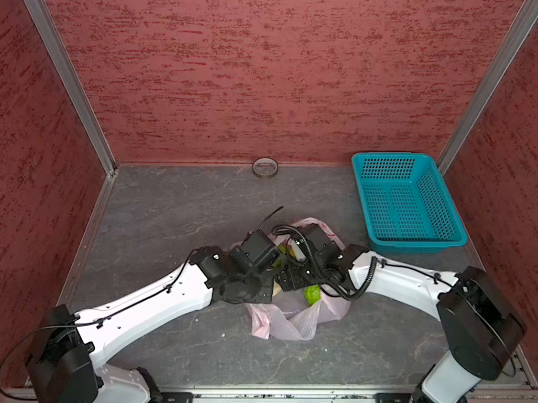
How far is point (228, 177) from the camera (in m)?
1.208
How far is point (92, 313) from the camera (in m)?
0.445
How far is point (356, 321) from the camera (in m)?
0.888
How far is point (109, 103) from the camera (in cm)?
108.1
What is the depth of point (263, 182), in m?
1.204
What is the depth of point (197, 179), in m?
1.205
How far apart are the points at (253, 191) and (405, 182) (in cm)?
52.1
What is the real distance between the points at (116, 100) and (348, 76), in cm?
70.5
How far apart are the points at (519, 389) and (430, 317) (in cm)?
23.3
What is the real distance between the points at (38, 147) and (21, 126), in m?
0.071
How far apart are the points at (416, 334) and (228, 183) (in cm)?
71.4
